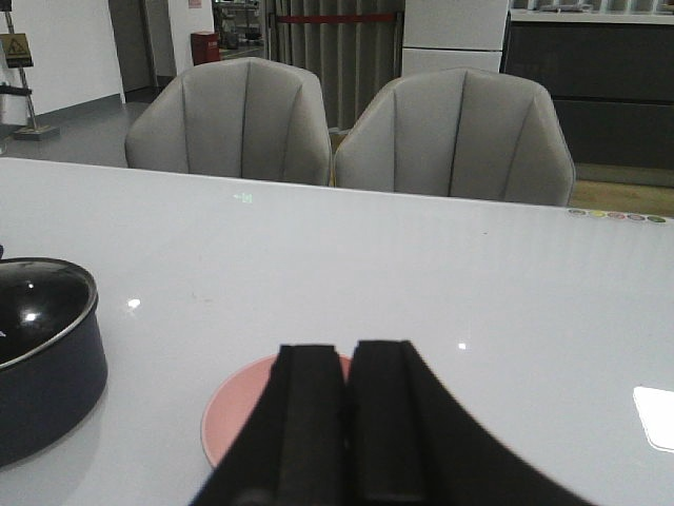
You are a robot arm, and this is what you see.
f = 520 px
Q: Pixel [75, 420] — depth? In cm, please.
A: Roughly 41.1 centimeters
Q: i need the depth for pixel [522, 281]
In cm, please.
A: Roughly 63.2 centimeters
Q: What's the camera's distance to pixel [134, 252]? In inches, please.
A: Roughly 27.6 inches
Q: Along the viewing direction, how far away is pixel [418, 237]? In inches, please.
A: Roughly 29.2 inches
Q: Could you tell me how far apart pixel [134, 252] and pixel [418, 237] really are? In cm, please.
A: Roughly 39.2 centimeters
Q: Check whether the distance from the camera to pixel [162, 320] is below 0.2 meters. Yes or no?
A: No
